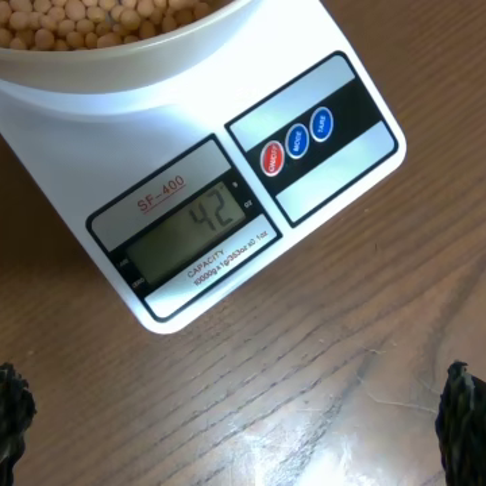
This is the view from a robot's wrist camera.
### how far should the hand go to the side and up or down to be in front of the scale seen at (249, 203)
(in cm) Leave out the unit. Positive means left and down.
[-0.6, -0.1]

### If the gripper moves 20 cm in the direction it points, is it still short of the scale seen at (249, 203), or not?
No

